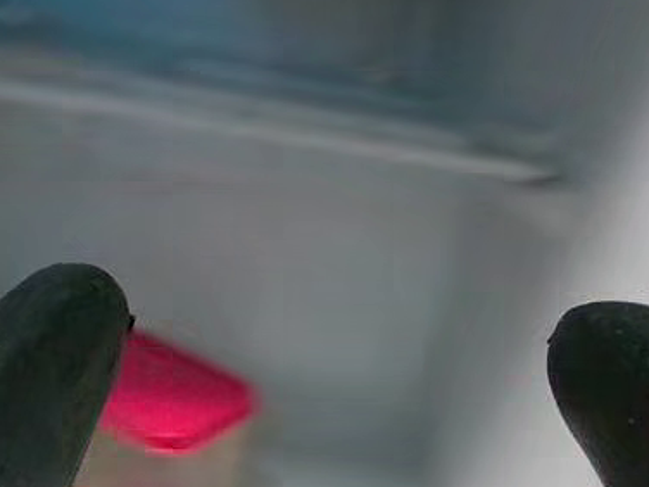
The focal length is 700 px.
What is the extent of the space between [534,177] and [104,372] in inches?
8.61

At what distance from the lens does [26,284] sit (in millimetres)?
87

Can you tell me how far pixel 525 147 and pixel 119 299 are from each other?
0.245 m

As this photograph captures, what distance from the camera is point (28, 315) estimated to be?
3.06 inches

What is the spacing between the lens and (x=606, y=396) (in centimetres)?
8.9

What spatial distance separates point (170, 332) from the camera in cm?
37.5

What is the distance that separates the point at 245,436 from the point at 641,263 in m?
0.176

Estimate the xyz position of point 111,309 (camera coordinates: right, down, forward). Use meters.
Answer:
(-0.029, 0.009, 0.094)

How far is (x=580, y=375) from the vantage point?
9.5 centimetres

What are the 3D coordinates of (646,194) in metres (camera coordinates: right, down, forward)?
(0.097, -0.015, 0.217)

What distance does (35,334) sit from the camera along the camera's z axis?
0.075 metres

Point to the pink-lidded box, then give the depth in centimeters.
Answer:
(163, 429), 26.9 centimeters

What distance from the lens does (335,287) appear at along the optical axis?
0.370m

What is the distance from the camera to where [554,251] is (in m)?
0.266
